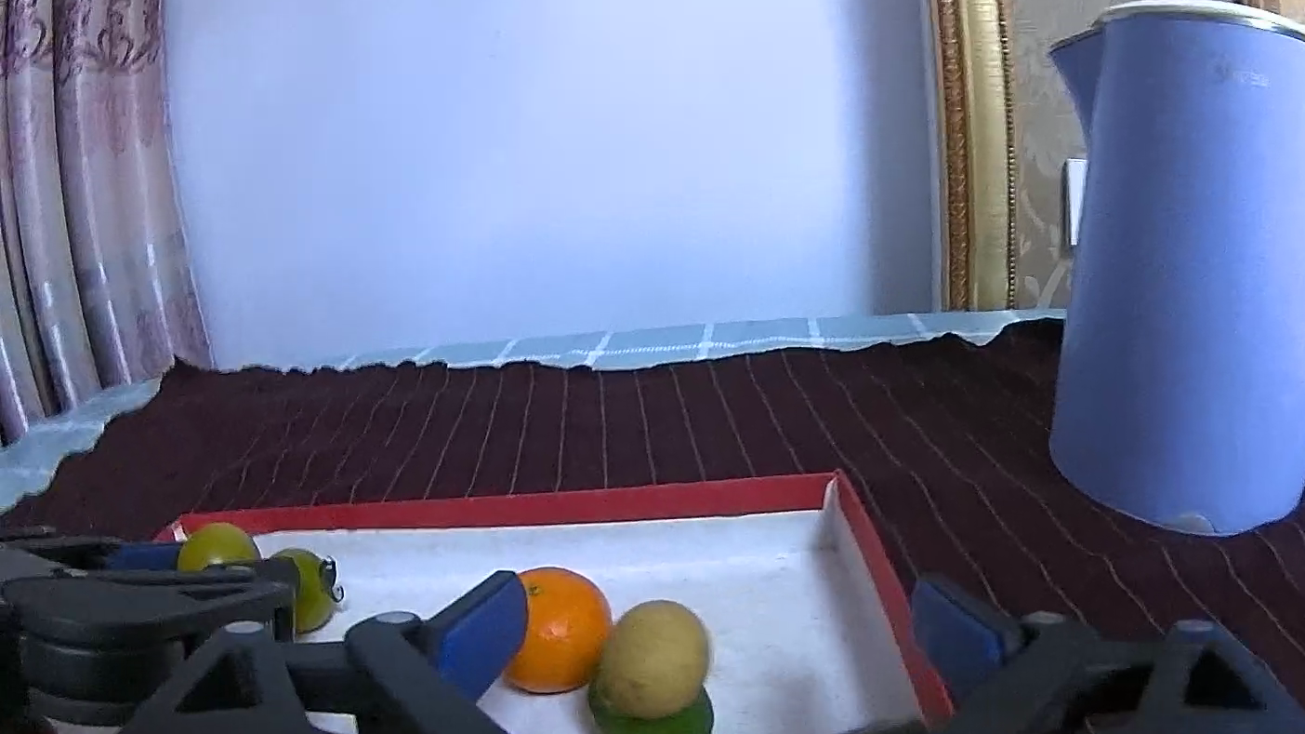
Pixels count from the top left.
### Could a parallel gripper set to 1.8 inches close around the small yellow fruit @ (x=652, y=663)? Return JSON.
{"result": true}

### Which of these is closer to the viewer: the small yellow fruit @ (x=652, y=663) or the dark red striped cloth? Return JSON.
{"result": "small yellow fruit"}

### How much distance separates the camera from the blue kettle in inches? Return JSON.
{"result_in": 9.3}

